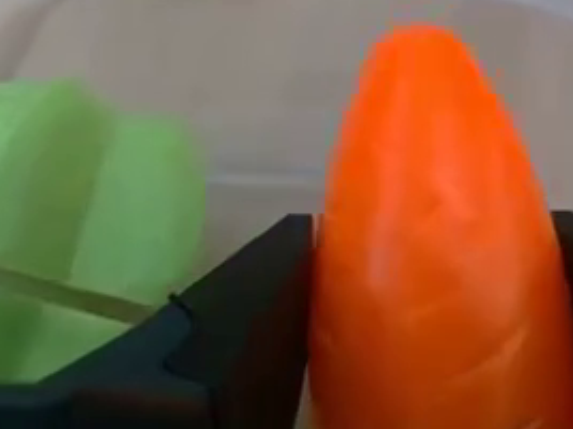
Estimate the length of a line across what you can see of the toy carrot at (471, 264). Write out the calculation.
True size ≈ 3.2 cm
Endpoints: (315, 264), (561, 264)
Size in the image = 561 − 315 = 246 px
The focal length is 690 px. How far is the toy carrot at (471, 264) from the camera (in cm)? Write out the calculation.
Distance = focal length × true size ÷ size in the image = 690 × 3.2 ÷ 246 = 9.0 cm
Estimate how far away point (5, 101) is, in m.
0.106
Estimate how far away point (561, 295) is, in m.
0.090
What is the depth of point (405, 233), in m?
0.086
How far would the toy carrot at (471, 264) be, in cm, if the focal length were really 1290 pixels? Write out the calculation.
Distance = focal length × true size ÷ size in the image = 1290 × 3.2 ÷ 246 = 16.8 cm
